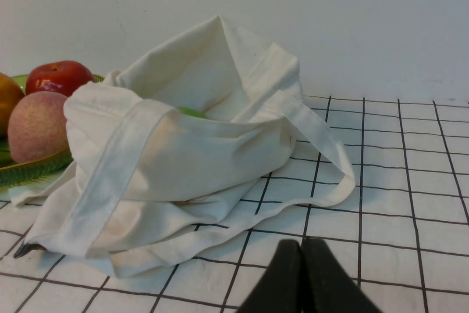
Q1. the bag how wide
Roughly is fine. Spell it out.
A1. twenty-three centimetres

